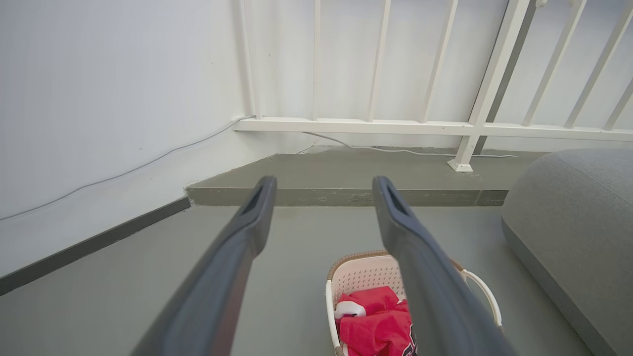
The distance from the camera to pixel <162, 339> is 48 mm.
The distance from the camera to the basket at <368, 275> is 541 mm.
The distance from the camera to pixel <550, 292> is 530 mm.
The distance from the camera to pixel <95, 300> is 543 mm.
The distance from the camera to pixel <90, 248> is 652 mm.
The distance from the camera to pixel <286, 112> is 979 mm.
